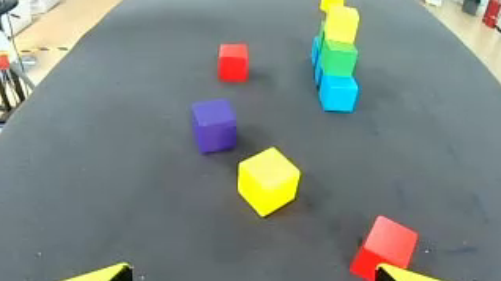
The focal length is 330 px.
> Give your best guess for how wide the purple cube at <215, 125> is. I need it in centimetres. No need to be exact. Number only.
3
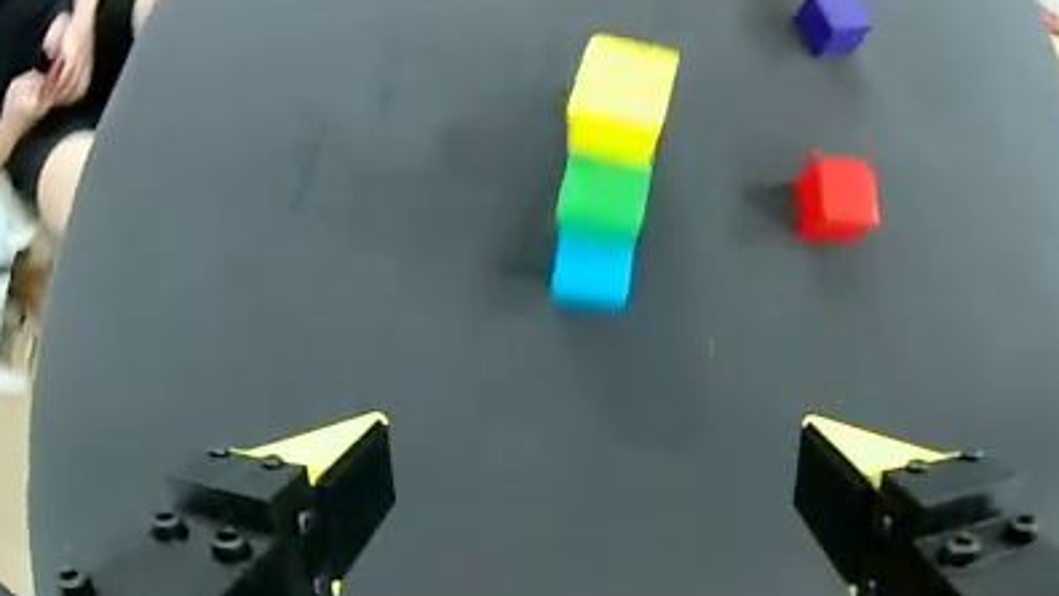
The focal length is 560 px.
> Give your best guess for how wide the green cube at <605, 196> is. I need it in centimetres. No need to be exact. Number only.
3
